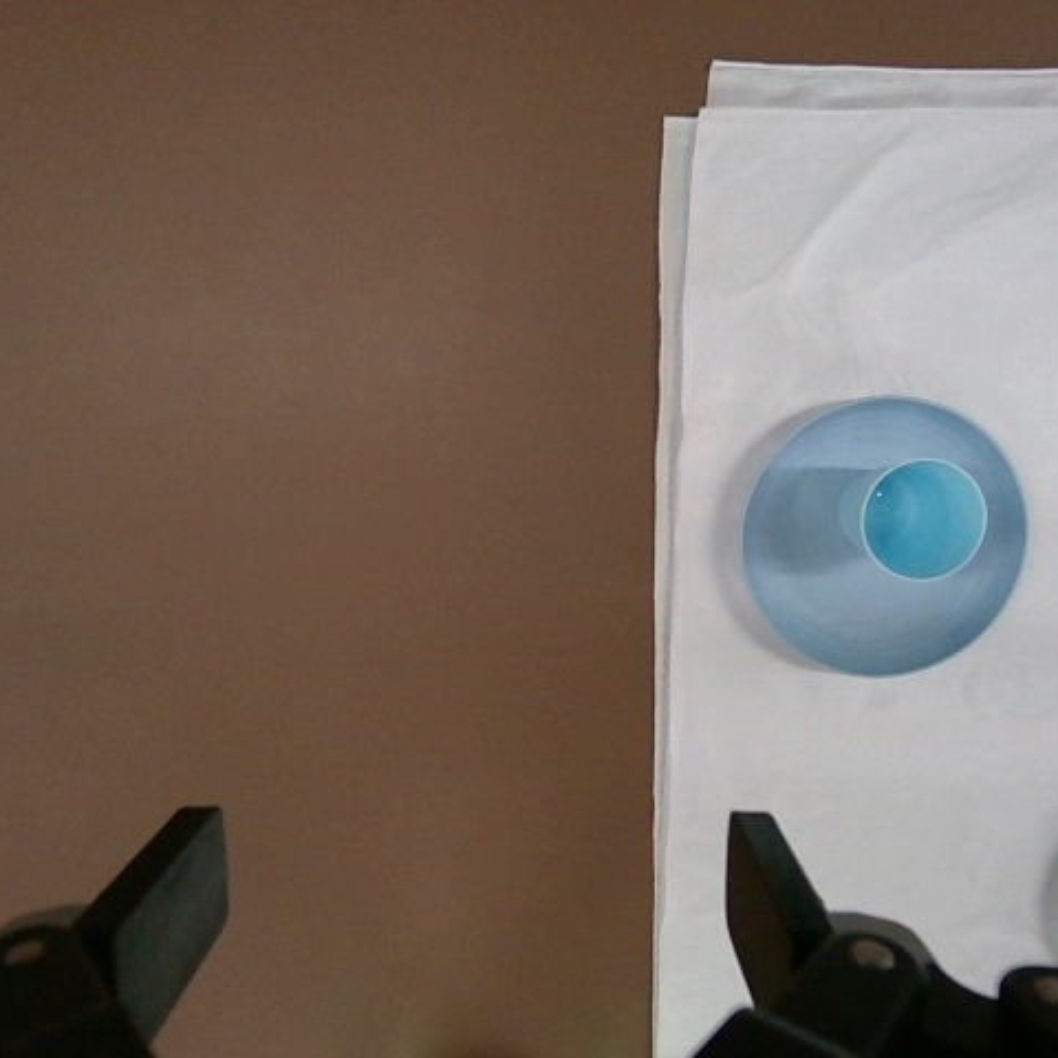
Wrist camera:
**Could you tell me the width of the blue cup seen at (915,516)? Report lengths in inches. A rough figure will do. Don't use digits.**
four inches

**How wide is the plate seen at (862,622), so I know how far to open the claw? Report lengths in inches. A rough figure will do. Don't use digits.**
eight inches

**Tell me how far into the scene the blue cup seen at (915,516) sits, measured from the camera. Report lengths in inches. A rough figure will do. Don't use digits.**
twenty-three inches

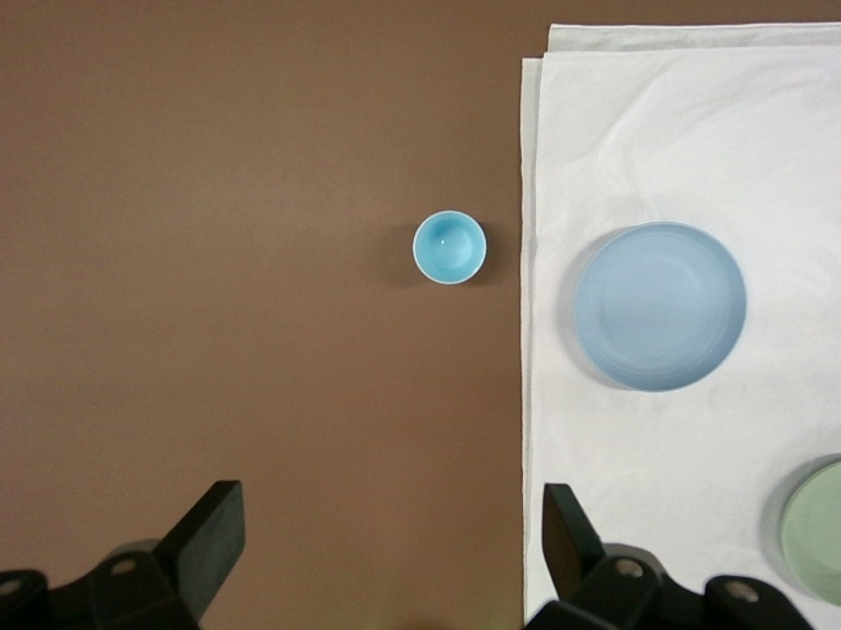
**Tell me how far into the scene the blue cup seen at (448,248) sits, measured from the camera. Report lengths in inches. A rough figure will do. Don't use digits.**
twenty-four inches

